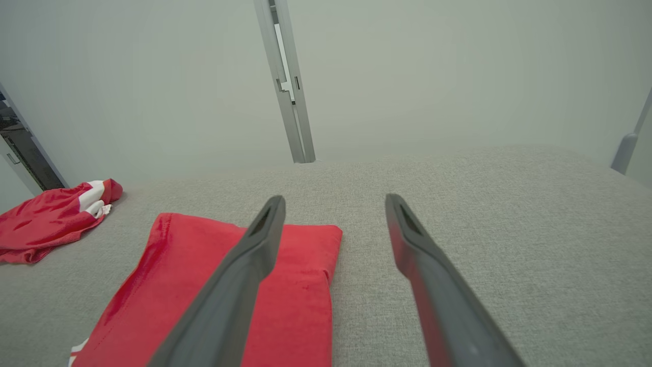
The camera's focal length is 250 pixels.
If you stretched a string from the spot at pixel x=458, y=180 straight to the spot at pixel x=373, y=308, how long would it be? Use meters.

0.234 meters

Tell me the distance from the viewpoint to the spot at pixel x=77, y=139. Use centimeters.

88.3 centimeters

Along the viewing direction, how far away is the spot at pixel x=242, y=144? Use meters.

0.826 meters

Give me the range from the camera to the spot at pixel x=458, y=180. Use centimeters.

35.8 centimeters

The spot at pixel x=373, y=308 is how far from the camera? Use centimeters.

21.2 centimeters

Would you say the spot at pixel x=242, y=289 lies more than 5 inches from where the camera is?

no

